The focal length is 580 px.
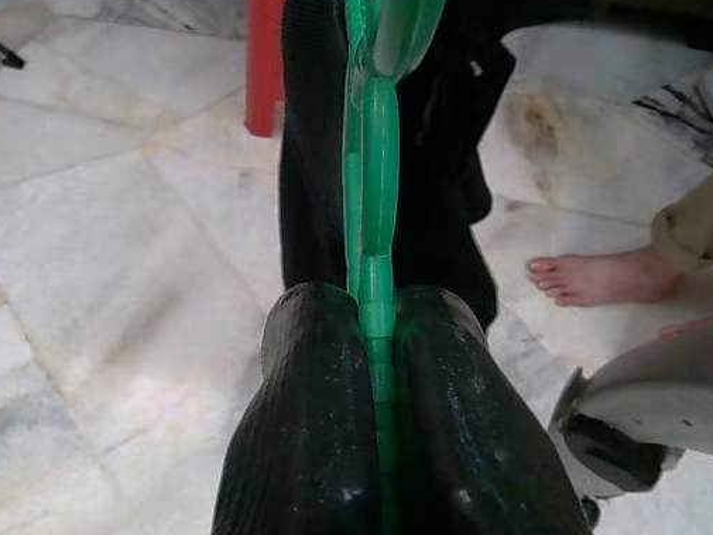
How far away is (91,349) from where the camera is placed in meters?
0.858

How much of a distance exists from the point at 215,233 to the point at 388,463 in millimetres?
931

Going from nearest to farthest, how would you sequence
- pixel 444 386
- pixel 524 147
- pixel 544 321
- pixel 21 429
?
pixel 444 386, pixel 21 429, pixel 544 321, pixel 524 147

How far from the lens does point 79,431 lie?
80.5cm

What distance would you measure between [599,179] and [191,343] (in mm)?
799

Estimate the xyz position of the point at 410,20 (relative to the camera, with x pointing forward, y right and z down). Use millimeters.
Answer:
(77, 7, -33)

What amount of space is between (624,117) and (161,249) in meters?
0.937

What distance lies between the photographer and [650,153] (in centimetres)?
114.3

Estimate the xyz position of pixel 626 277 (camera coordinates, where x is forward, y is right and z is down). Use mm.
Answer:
(956, 440, 17)

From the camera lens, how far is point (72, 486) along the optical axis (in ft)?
2.536

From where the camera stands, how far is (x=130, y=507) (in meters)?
0.770

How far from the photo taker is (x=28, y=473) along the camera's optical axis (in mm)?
775

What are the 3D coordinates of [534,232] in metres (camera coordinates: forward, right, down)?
(1.037, 0.316, -0.062)

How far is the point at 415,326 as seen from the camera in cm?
7.5

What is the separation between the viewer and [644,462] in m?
0.433

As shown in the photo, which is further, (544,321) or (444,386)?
(544,321)

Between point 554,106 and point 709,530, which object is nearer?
point 709,530

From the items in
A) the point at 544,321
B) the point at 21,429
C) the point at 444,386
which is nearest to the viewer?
the point at 444,386

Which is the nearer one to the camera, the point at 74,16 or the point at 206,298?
the point at 206,298

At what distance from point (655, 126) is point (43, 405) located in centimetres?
122.0

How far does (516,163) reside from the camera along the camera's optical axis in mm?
1106

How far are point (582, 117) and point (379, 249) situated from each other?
121.2cm

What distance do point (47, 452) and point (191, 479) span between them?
0.686 ft
